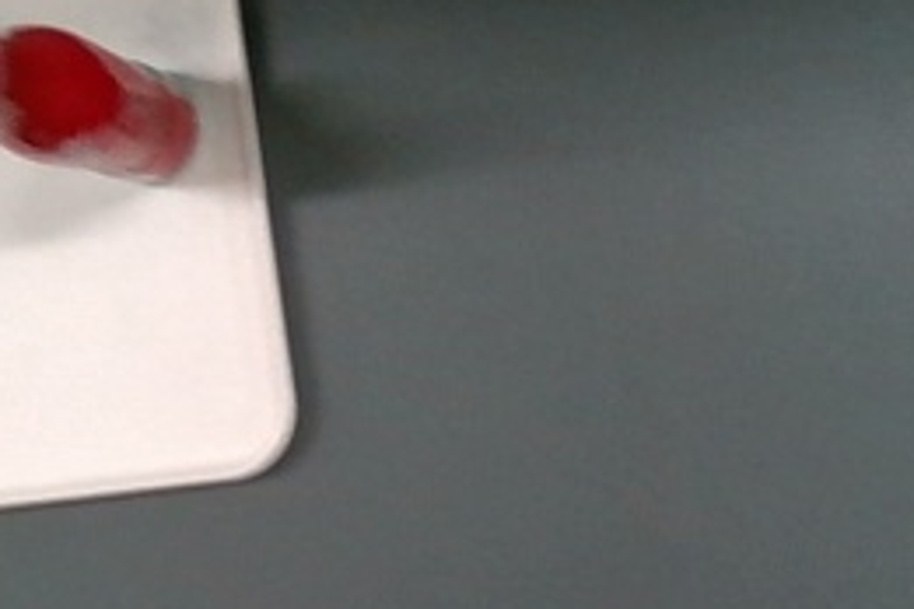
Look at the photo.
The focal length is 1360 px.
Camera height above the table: 60.9cm
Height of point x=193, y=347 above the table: 0.0cm
